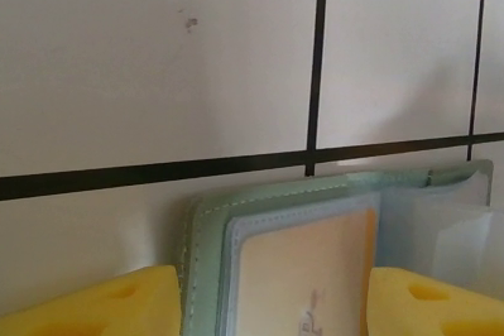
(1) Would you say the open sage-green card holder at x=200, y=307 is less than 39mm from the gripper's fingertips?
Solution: yes
